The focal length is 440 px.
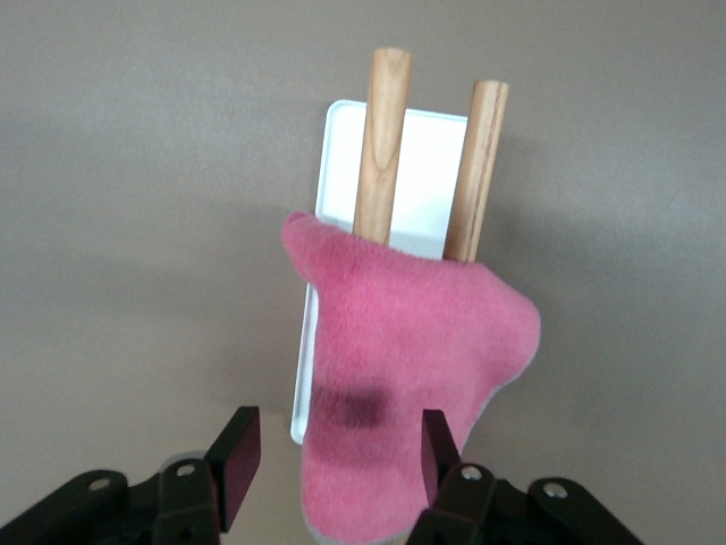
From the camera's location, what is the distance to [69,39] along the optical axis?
0.28 m

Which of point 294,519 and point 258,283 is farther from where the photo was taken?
point 294,519

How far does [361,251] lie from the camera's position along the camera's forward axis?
0.17 meters

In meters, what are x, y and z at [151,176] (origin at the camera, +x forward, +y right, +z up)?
(0.296, -0.146, 0.068)

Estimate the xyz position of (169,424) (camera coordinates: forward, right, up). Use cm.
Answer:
(33.3, -15.0, -11.2)

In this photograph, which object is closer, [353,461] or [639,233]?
[353,461]

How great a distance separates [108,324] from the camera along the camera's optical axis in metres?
0.32

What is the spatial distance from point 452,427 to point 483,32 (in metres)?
0.24

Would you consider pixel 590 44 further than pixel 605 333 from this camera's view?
No

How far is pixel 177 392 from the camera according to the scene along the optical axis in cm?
32.8

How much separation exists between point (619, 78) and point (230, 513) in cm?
32.0

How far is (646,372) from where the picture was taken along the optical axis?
32.0cm

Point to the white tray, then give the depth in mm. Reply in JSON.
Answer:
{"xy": [427, 172], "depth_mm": 291}

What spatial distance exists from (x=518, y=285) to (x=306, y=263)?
0.595 ft

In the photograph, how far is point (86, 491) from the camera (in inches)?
4.07

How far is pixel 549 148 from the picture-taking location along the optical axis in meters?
0.29

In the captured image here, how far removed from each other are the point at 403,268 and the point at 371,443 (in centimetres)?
7.4

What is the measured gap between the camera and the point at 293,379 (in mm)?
324
